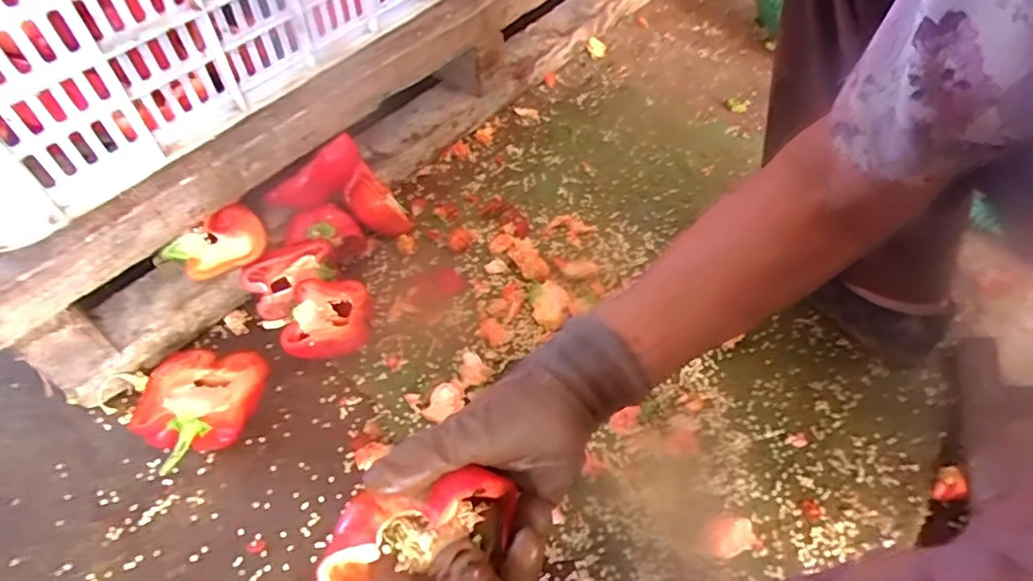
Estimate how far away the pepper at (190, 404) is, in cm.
50.3
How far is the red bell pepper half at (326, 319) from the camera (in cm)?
54.4
